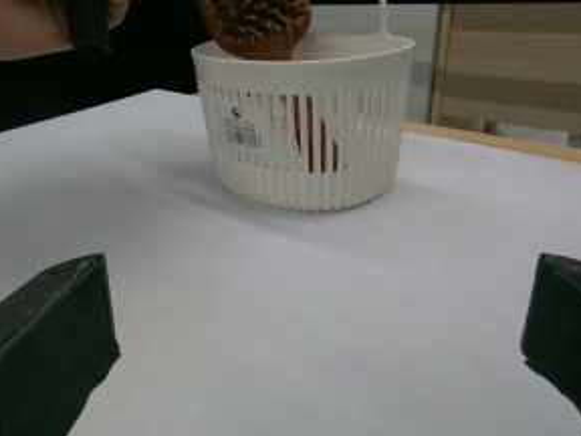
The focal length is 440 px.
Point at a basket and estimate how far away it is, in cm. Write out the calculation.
Position in the image: (309, 138)
Edge pixels: (210, 142), (406, 95)
Apparent size = sqrt((406 - 210)**2 + (142 - 95)**2) = 202 px
Real size ~ 14.0 cm
Depth = focal length * real size / apparent size = 440 * 14.0 / 202 = 30.5 cm
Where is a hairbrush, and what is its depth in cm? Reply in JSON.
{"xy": [255, 25], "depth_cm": 30.4}
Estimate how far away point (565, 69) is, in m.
1.175
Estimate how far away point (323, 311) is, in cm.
22.1
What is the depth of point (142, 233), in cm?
30.0
